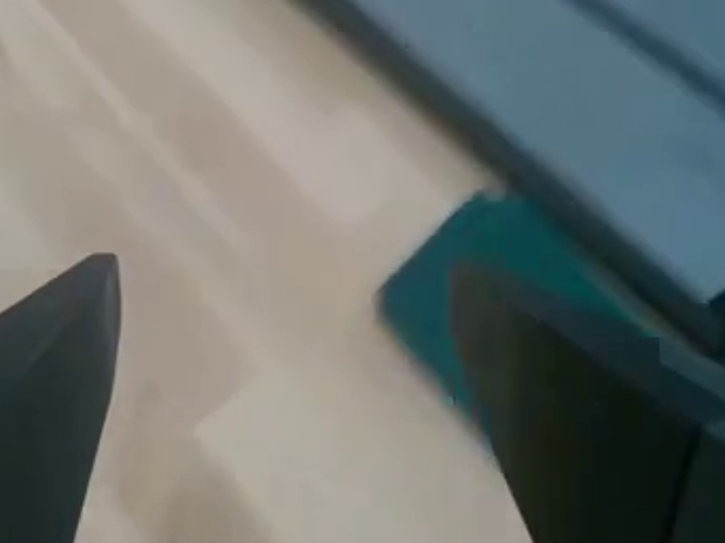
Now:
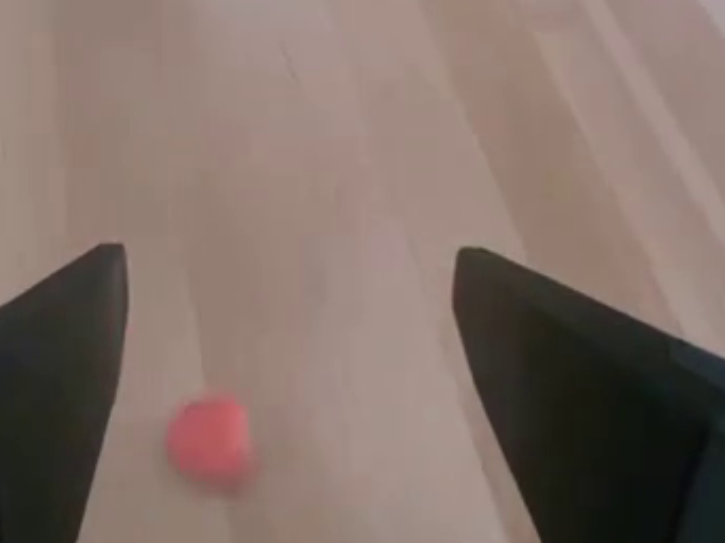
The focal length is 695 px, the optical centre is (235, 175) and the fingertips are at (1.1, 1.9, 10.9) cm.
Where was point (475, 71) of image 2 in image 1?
[33, 186]
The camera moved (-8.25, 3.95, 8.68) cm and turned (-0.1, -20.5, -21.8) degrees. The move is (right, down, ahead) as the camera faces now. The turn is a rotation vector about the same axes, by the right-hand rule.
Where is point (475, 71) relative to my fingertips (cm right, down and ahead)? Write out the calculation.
Same point in image 1: (33, 186)
Lens distortion: small
With the camera's turn undone = (33, 186) rotated by (0.1, 20.5, 21.8) degrees = (292, 157)
Parallax in x = 292 - 475 = -183 px
Pixels from centre = 292 - 235 = 57 px
Depth = (focal length * move right - pixels from centre * move ahead) / parallax = (695 * (-8.25) - 57 * 8.68) / (-183) = (-5733.75 - 494.76) / (-183) = -6228.51 / (-183) = 34.0 cm
Right of the camera = (x - centre x) * depth / focal length = (475 - 235) * 34.0 / 695 = 11.7 cm
Down from the camera = (y - centre y) * depth / focal length = (71 - 175) * 34.0 / 695 = -5.1 cm
Offset = (right, down, depth) - fingertips = (11.7, -5.1, 34.0) - (1.1, 1.9, 10.9) = (10.6, -7.0, 23.1) cm
Between the fingers? no
